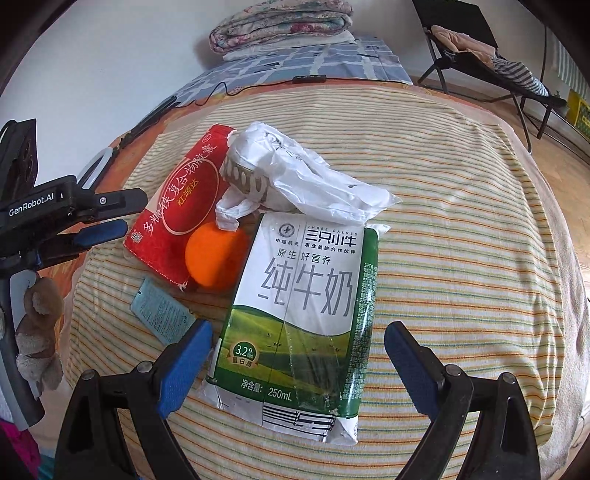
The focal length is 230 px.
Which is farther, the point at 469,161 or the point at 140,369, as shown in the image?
the point at 469,161

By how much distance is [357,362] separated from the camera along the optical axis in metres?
0.10

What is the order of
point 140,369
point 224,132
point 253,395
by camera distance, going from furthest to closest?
point 224,132 > point 253,395 > point 140,369

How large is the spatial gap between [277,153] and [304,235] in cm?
5.3

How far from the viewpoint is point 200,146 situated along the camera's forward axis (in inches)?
7.10

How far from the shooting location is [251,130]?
0.13 metres

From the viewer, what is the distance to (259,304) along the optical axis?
0.376 ft

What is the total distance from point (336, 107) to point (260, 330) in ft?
0.91

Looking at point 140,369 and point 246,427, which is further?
point 246,427

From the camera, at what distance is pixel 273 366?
10.2 cm

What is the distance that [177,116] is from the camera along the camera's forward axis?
0.42 metres

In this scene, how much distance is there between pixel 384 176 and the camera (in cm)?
18.0

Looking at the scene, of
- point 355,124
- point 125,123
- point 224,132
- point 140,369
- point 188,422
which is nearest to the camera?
point 140,369

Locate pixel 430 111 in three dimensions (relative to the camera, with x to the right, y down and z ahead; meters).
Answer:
(0.181, -0.197, 0.221)

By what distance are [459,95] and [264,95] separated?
4.735 ft

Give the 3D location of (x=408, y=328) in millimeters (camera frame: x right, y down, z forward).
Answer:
(69, 45, 123)

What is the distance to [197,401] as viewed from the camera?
12.3 centimetres

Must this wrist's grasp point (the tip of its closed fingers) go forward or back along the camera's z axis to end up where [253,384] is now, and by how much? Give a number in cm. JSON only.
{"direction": "back", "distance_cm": 3.1}

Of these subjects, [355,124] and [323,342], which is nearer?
[323,342]

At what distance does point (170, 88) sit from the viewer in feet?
2.42

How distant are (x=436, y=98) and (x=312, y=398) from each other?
1.343 ft

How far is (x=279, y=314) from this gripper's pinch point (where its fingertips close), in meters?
0.02

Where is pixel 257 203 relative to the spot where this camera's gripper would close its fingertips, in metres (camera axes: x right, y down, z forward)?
(-0.025, -0.070, 0.008)

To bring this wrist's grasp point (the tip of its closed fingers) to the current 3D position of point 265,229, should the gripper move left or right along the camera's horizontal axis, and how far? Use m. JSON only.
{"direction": "left", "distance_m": 0.019}

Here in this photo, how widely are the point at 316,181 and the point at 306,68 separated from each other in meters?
0.62

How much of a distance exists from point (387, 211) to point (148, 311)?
8.26 inches

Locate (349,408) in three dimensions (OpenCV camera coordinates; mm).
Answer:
(26, 74, 91)
